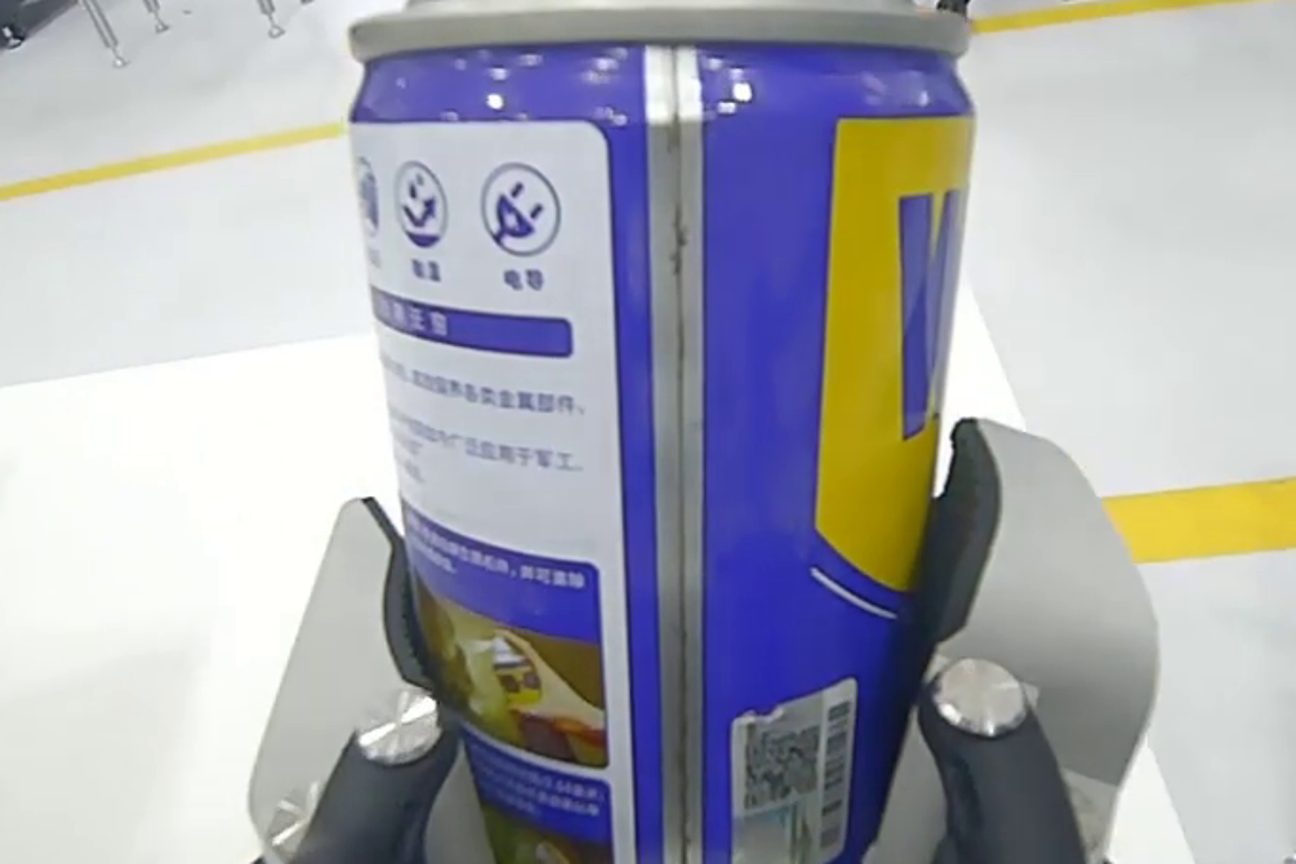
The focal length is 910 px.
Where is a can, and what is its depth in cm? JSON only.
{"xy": [665, 155], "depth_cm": 7.2}
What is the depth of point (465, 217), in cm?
7.7
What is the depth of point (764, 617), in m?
0.090
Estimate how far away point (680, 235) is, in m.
0.075
